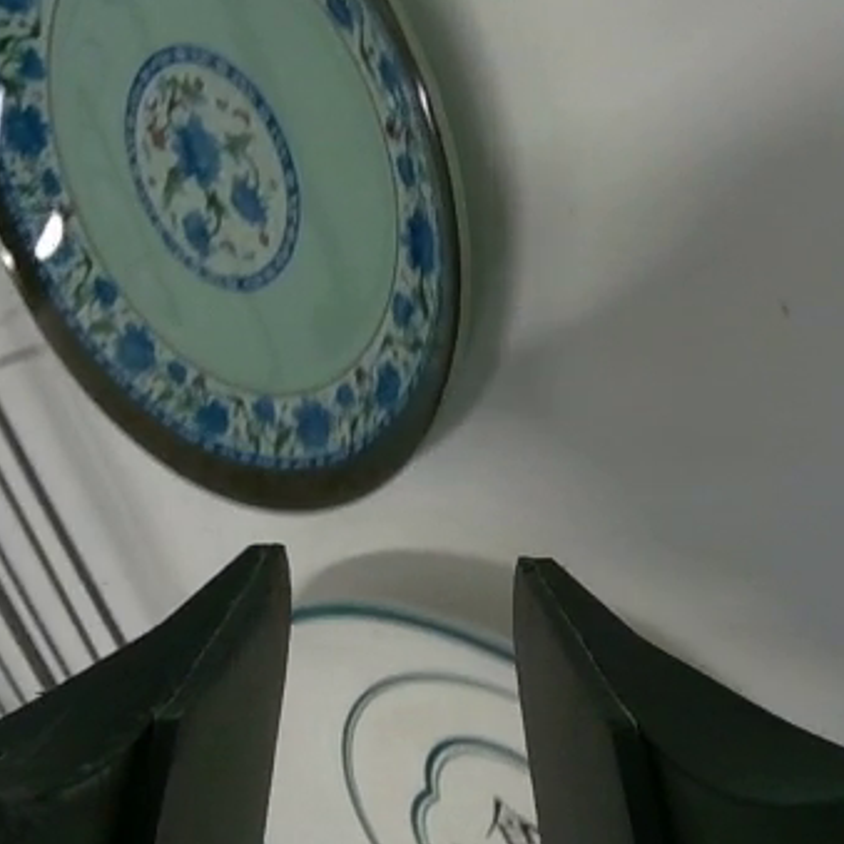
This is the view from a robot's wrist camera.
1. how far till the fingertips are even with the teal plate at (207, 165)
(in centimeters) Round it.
~11 centimeters
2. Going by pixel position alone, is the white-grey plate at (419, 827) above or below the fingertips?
Below
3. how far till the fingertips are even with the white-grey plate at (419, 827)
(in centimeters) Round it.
~2 centimeters
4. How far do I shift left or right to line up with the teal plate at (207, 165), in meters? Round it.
Left by 0.04 meters
